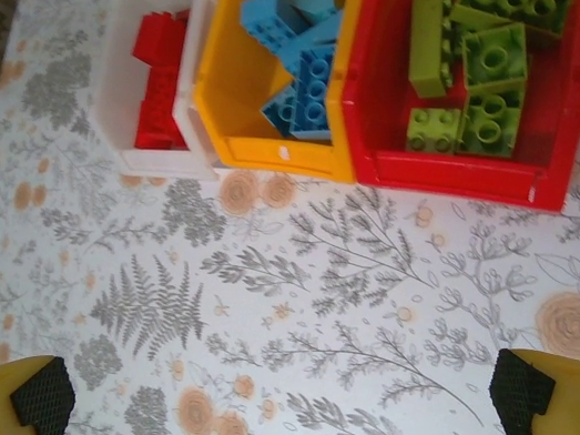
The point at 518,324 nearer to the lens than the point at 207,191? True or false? True
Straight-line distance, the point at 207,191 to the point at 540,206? 0.27 meters
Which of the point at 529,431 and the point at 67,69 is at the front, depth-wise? The point at 529,431
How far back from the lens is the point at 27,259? 0.53 meters
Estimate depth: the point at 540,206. 0.24 meters
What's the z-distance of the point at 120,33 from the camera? 0.39 meters
